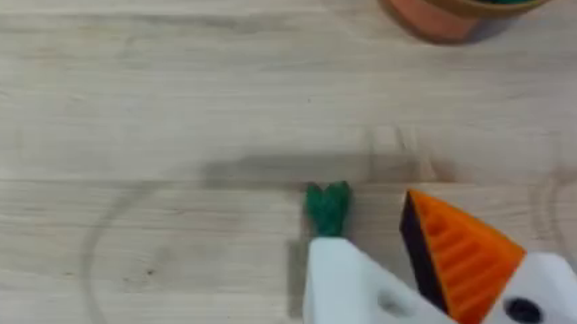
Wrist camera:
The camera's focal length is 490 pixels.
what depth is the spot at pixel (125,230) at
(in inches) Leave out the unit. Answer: 15.7
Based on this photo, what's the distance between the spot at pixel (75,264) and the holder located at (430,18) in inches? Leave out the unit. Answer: 13.3
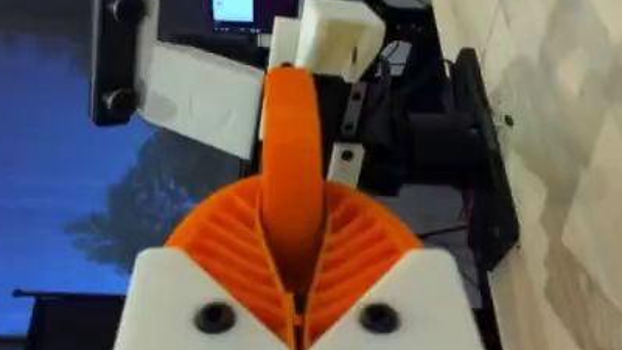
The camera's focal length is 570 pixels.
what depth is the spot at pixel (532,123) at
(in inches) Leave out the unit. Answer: 16.4
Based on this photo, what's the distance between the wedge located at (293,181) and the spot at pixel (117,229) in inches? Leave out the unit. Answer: 100.4
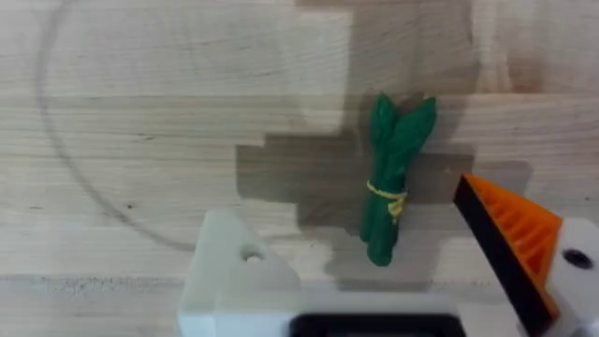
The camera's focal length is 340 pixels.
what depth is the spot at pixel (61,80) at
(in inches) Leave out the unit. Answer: 7.8
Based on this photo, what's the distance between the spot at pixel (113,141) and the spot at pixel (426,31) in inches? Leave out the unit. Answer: 7.6
